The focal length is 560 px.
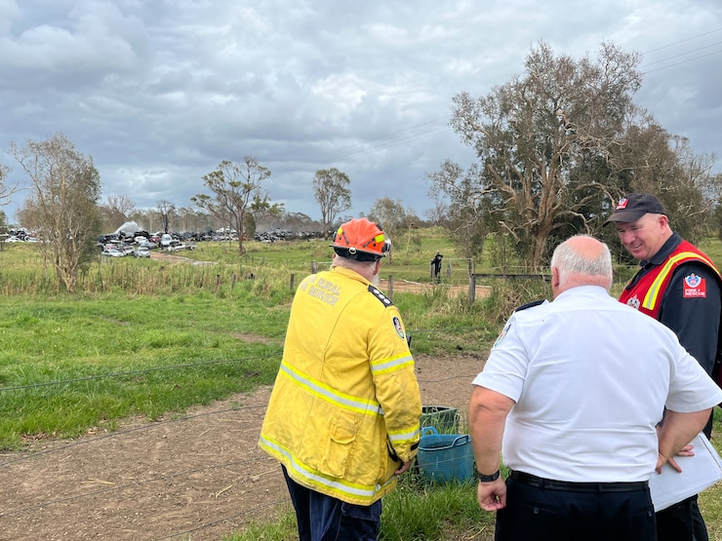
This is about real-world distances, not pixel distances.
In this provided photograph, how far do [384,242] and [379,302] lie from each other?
1.13 ft

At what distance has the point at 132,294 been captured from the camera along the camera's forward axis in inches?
831

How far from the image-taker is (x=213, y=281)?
22267mm

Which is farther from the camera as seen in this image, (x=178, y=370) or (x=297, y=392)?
(x=178, y=370)

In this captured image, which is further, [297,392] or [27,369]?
[27,369]

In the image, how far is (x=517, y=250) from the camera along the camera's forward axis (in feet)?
78.8

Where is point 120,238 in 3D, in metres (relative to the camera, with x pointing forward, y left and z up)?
(71.36, 30.29, 4.05)

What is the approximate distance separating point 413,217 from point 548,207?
78.4 feet

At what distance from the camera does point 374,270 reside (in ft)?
8.53

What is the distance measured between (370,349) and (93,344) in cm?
999

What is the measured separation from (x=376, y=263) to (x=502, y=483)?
108 cm

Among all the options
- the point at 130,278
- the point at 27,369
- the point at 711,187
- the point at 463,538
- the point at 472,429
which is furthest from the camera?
the point at 711,187

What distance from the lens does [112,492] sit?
476 centimetres

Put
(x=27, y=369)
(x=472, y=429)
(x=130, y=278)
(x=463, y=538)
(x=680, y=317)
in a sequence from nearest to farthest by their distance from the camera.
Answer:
(x=472, y=429) → (x=680, y=317) → (x=463, y=538) → (x=27, y=369) → (x=130, y=278)

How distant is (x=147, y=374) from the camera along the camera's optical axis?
26.7 ft

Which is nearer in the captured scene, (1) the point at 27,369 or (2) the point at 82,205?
(1) the point at 27,369

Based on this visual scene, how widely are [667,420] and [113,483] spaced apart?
457cm

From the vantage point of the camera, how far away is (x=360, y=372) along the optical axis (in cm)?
235

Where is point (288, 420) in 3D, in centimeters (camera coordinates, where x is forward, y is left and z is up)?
(251, 32, -67)

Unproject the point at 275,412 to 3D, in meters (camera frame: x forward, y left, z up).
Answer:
(2.60, 0.39, -0.66)

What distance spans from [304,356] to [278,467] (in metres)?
3.21

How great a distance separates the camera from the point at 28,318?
1323 cm

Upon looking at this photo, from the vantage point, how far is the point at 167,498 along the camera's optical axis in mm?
4653
